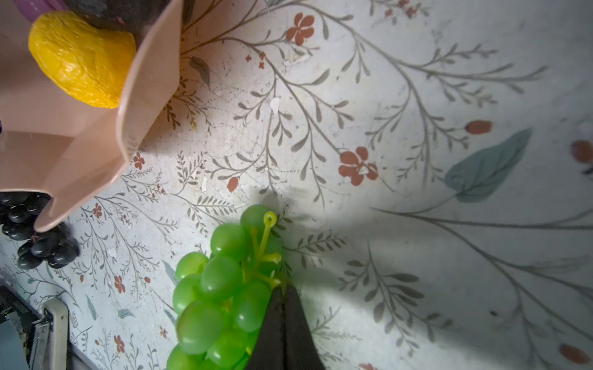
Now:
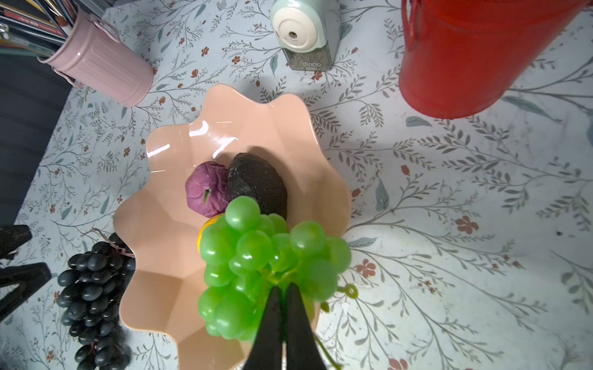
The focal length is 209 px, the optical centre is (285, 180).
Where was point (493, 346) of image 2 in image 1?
[522, 64]
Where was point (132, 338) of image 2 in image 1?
[75, 230]
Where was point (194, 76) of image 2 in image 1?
out of view
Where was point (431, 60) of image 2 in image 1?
out of view
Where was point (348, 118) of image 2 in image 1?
out of view
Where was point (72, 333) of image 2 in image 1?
[7, 233]
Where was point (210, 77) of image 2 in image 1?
out of view
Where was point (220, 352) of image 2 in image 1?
[89, 187]
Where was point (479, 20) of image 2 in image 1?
out of view
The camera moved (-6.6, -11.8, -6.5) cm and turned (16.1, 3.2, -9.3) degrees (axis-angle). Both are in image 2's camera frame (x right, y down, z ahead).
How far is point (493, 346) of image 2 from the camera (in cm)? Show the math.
Same point in image 1: (522, 64)
Lens distortion: small, but non-square pixels can throw off triangulation
Depth by eye ≈ 15.5 cm
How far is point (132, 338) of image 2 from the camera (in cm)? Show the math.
Same point in image 1: (75, 230)
Lens distortion: small, but non-square pixels can throw off triangulation
Depth by eye ≈ 27.3 cm
